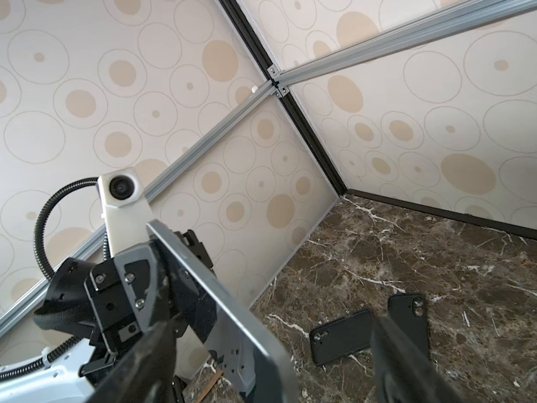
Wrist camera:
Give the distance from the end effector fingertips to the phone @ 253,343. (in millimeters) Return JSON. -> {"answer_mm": 30}
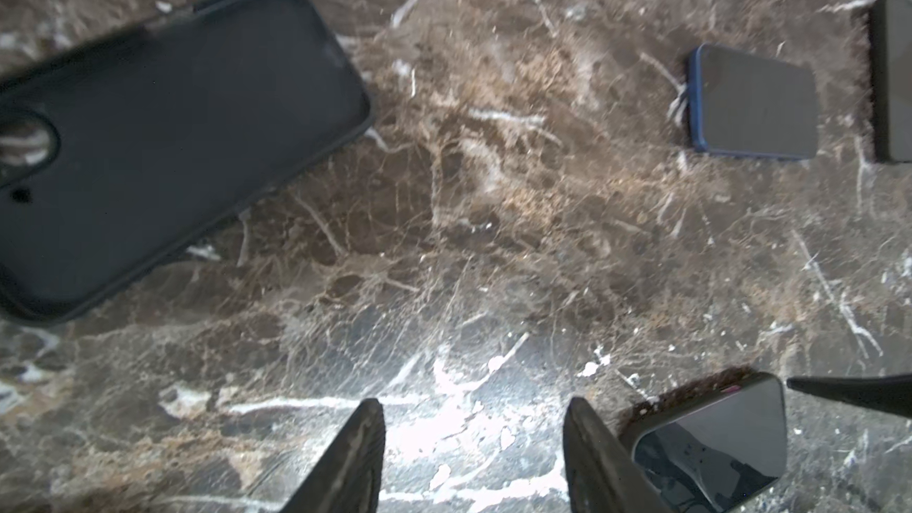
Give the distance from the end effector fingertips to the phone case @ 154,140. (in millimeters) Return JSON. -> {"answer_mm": 157}
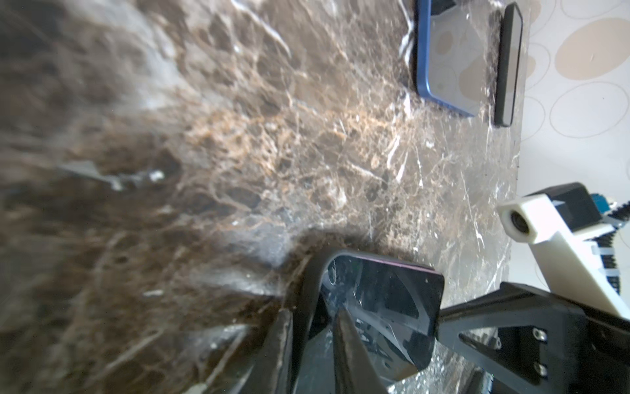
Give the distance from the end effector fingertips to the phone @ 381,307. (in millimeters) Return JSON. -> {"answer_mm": 54}
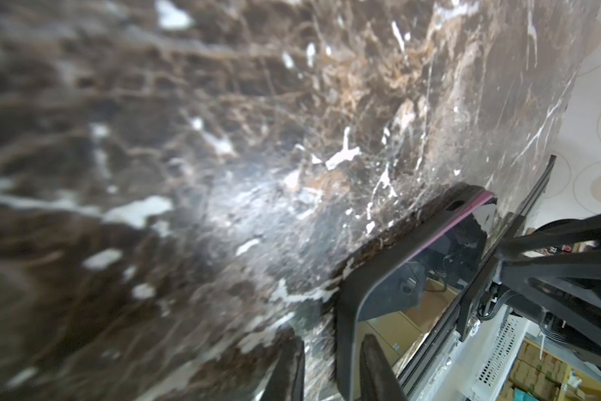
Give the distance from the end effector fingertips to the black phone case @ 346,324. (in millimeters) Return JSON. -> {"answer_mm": 14}
